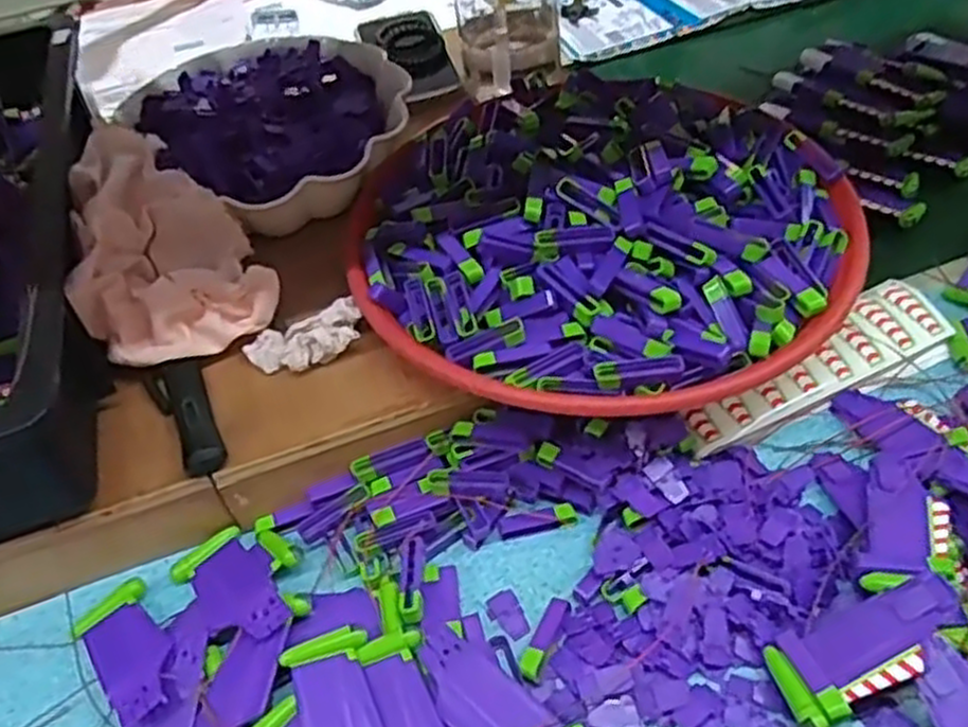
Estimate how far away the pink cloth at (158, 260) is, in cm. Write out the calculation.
Opposite edges: (134, 130), (134, 367)
Real size: about 15.0 cm
Apparent size = 367 - 130 = 237 px
Focal length: about 810 px
Distance = focal length * real size / apparent size = 810 * 15.0 / 237 = 51.3 cm
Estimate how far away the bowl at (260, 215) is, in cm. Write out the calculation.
Opposite edges: (167, 70), (342, 212)
Real size: about 16.8 cm
Apparent size = sqrt((342 - 167)^2 + (212 - 70)^2) = 225 px
Distance = focal length * real size / apparent size = 810 * 16.8 / 225 = 60.5 cm
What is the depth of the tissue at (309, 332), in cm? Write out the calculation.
Opposite edges: (250, 363), (361, 315)
Real size: about 7.3 cm
Apparent size = sqrt((361 - 250)^2 + (363 - 315)^2) = 121 px
Distance = focal length * real size / apparent size = 810 * 7.3 / 121 = 48.9 cm
